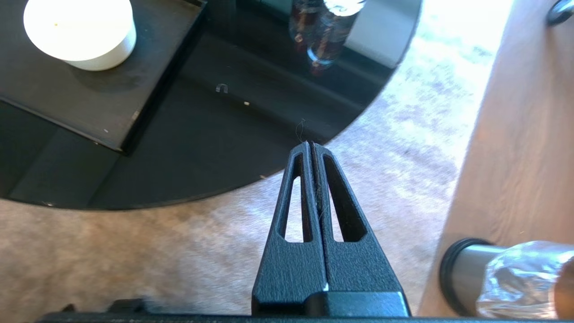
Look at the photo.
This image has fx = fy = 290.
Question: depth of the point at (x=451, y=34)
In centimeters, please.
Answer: About 101.1 cm

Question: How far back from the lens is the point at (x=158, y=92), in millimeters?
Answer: About 398 mm

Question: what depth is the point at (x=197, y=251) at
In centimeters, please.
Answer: About 76.2 cm

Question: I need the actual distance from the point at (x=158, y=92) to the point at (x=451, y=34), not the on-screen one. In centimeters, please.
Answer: About 103.6 cm

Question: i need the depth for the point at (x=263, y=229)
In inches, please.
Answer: About 31.2 in

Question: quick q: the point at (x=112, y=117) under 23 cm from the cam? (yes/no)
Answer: No

